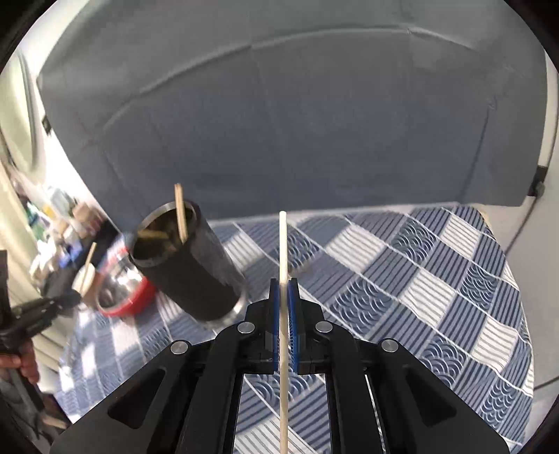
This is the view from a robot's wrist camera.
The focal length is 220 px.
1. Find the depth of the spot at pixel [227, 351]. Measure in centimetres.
6.5
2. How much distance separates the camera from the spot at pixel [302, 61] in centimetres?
21.1
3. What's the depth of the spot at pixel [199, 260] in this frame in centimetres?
22.1
